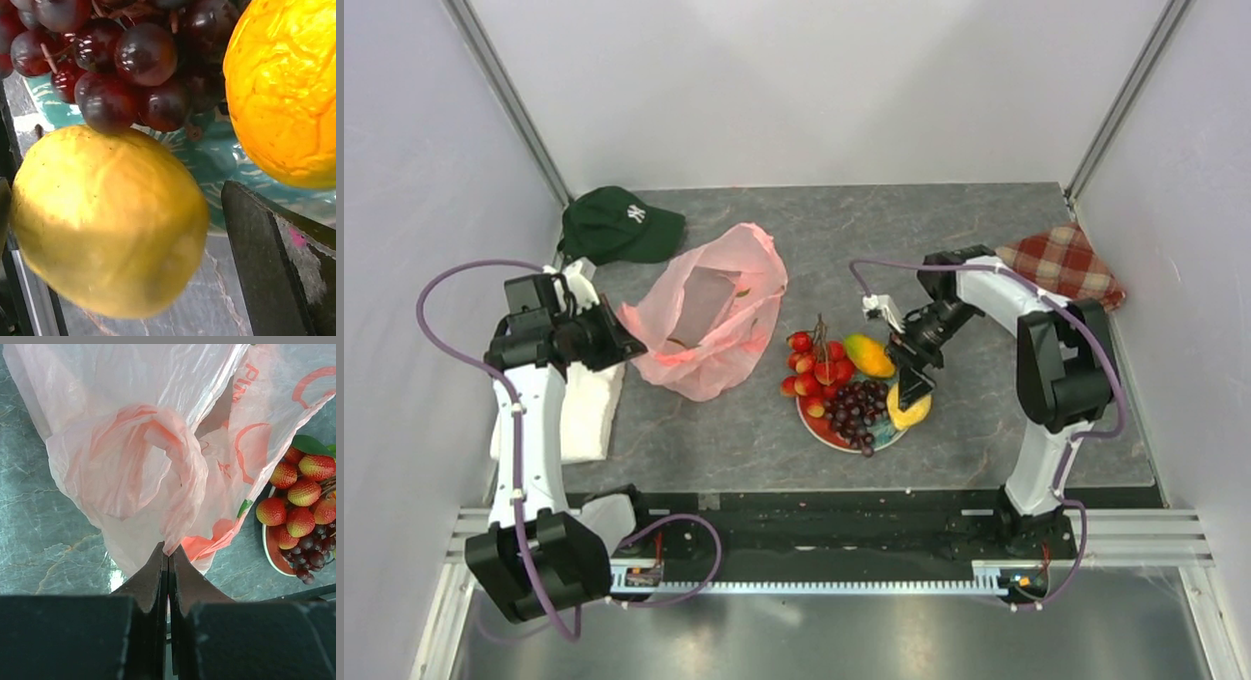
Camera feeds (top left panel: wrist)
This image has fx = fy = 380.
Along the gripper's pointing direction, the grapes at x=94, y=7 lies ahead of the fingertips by 0.037 metres.
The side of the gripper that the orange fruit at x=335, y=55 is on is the right.
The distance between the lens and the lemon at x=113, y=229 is 0.120 metres.
